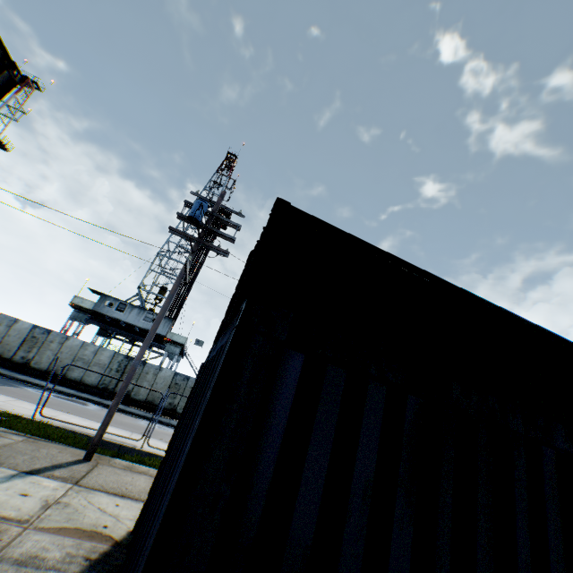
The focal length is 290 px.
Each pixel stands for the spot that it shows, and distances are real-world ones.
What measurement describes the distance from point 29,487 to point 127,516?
73.6 inches

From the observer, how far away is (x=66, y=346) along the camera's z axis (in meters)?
22.2

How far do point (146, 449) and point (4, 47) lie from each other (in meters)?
11.8

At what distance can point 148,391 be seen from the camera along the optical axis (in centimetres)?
2295

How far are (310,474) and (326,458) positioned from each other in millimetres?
118

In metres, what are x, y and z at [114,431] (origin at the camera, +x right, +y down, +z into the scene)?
(-7.33, 6.15, 12.19)

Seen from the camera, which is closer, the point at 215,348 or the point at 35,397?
the point at 215,348

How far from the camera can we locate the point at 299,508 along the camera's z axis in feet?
4.81

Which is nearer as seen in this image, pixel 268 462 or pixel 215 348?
pixel 268 462

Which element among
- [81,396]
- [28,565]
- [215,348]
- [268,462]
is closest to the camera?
[268,462]

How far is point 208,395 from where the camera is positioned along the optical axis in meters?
1.55

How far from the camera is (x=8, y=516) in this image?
432cm

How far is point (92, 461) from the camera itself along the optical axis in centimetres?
777

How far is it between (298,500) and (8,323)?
95.0 ft

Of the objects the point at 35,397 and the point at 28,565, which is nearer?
the point at 28,565

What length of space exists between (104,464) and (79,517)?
134 inches

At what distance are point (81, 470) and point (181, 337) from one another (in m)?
23.4

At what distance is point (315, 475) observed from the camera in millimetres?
1540

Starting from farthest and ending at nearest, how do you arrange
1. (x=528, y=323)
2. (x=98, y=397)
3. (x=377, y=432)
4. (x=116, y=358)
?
1. (x=116, y=358)
2. (x=98, y=397)
3. (x=528, y=323)
4. (x=377, y=432)

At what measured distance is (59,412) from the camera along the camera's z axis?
1234 cm

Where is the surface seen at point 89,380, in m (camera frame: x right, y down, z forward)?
(-15.12, 7.23, 21.94)

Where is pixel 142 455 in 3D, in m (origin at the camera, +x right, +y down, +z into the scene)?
(-5.33, 6.26, 10.62)

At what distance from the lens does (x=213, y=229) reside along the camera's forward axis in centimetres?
1096
